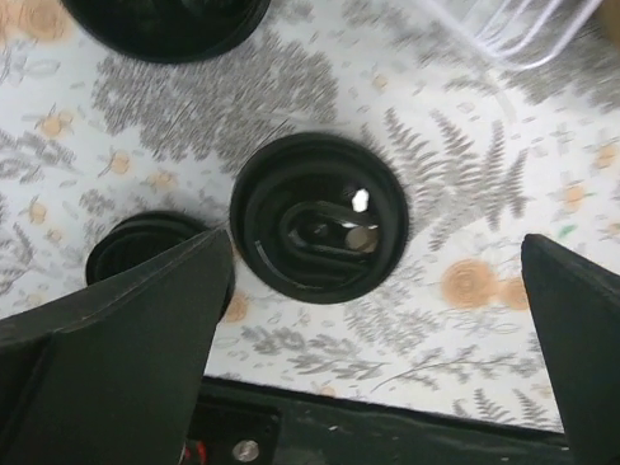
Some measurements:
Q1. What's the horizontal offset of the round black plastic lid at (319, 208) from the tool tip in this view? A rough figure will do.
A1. 3 centimetres left.

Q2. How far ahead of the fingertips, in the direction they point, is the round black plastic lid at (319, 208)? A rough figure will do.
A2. 6 centimetres.

